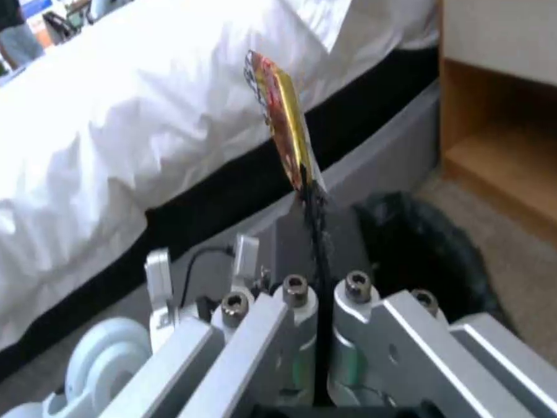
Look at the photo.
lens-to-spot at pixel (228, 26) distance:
58cm
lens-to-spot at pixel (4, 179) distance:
52cm
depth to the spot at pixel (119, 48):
57cm
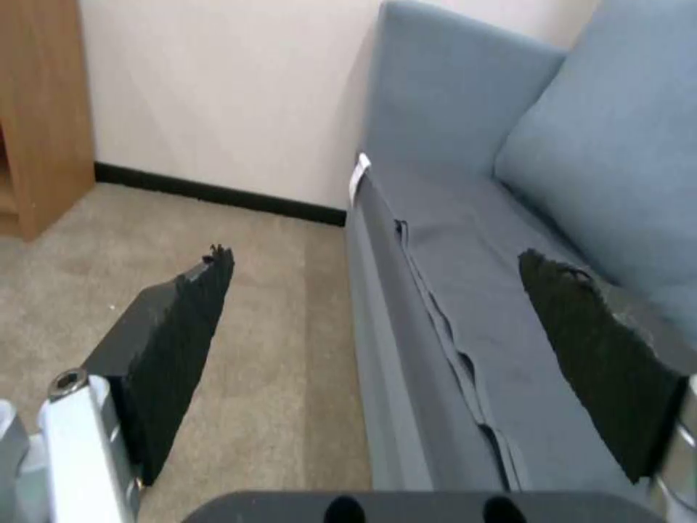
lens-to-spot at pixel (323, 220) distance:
130cm
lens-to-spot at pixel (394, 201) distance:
68cm
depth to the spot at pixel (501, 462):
31cm
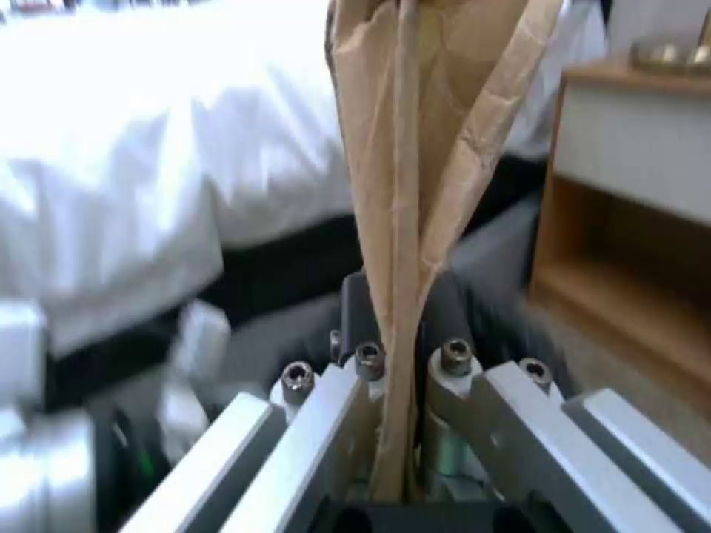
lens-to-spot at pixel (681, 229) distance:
87cm
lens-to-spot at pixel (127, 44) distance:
47cm
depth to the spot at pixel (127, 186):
43cm
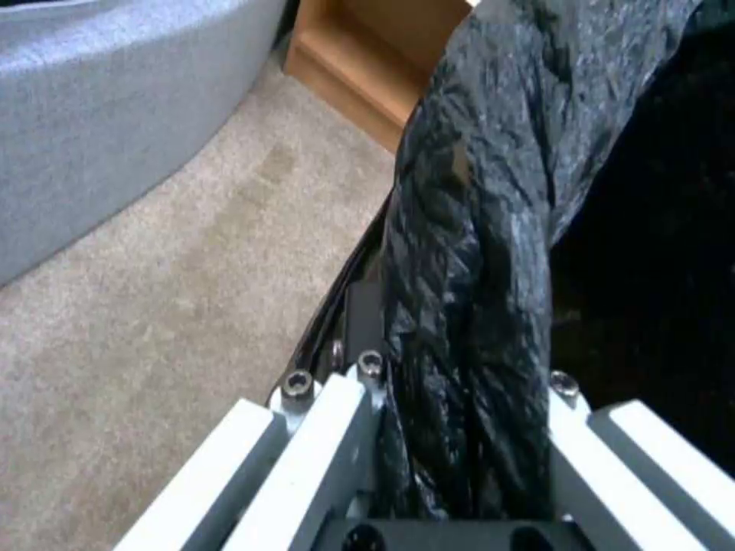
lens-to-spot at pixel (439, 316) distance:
9cm
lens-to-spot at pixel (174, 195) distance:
51cm
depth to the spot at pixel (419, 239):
9cm
